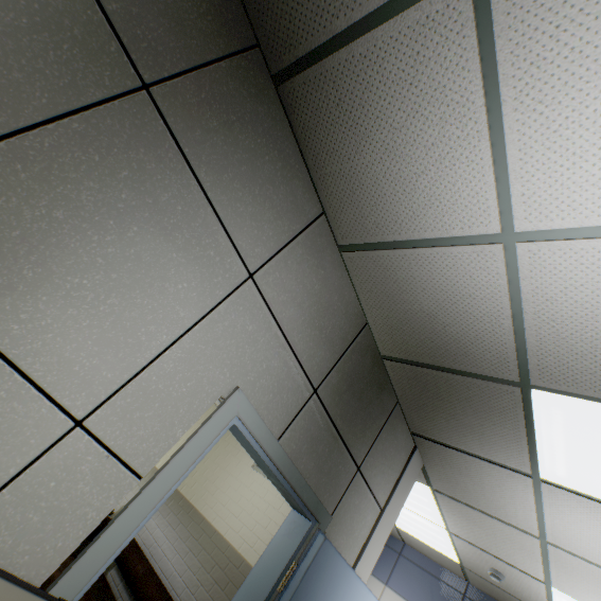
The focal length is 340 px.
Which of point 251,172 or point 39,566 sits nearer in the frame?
point 39,566

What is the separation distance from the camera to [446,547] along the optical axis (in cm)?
450

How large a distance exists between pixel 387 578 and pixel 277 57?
22.3 feet

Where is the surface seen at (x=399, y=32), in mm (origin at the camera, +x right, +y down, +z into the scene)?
(378, -1033, 1363)

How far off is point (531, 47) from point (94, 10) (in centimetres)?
152

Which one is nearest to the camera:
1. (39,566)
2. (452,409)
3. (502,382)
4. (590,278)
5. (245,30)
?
(39,566)

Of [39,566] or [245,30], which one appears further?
[245,30]

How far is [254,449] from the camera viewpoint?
1.89 metres

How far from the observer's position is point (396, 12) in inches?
52.8

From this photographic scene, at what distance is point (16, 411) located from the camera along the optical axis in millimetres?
1131

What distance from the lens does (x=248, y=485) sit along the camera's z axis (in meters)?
3.76

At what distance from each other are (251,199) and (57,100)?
0.86 meters

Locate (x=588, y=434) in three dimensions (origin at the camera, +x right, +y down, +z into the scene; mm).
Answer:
(1664, 777, 1980)

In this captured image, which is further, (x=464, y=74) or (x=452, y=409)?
(x=452, y=409)

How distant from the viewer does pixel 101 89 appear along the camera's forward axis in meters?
1.27

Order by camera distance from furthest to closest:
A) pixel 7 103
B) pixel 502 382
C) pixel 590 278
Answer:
1. pixel 502 382
2. pixel 590 278
3. pixel 7 103

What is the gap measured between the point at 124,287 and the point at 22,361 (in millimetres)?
423

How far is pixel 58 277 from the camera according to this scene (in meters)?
1.20

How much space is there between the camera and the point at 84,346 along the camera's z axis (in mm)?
1268

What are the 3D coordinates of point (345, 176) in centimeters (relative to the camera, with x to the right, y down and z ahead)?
(24, -68, 191)

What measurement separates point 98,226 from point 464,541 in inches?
197

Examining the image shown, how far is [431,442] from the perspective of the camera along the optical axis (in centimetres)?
308

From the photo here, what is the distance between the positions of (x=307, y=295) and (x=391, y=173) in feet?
2.71
